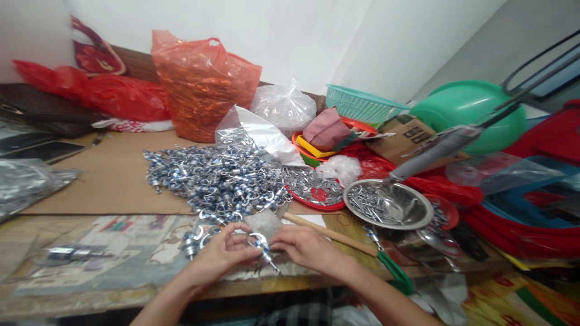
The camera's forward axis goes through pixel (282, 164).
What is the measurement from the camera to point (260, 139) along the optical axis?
50.0cm

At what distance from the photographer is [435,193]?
0.476 m

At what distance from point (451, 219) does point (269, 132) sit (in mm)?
697

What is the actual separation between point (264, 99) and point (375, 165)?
53.6 centimetres

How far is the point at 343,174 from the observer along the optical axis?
0.513 meters

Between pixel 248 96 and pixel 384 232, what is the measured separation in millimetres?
709

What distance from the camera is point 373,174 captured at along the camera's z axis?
1.719 ft

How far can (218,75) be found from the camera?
0.406 m

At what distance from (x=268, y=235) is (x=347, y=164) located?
0.408m

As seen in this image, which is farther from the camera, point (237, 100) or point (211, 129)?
point (211, 129)

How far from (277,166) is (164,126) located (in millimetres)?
512

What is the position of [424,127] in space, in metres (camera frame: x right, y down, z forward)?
(0.439, -0.153, 0.444)

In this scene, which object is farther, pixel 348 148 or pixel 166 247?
pixel 348 148

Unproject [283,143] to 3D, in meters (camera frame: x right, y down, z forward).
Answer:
(0.003, -0.104, 0.542)

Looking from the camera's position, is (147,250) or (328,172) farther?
(328,172)

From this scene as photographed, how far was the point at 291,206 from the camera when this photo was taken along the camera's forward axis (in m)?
0.408

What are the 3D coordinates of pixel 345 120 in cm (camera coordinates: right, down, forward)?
(22.3, -20.8, 50.6)

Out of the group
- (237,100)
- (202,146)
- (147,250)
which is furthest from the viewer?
(202,146)

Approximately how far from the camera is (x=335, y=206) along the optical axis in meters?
0.429

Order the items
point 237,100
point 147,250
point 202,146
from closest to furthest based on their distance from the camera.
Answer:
point 147,250, point 237,100, point 202,146

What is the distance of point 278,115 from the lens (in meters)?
0.517

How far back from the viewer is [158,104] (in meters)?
0.521

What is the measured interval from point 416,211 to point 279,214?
0.407 metres
